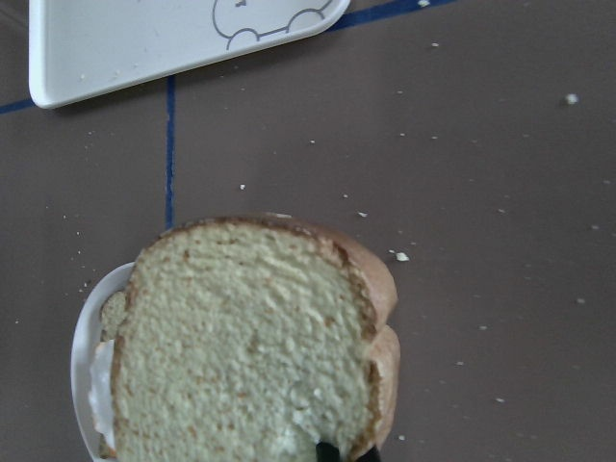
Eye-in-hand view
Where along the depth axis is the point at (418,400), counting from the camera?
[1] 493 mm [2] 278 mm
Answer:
[2]
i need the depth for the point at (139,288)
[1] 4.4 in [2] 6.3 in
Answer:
[2]
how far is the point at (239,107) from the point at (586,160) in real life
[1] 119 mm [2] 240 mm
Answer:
[2]
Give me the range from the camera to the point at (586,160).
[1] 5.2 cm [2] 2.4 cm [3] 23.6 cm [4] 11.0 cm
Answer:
[3]
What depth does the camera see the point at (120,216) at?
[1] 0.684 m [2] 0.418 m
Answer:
[2]
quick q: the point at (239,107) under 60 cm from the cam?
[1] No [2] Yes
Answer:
[2]
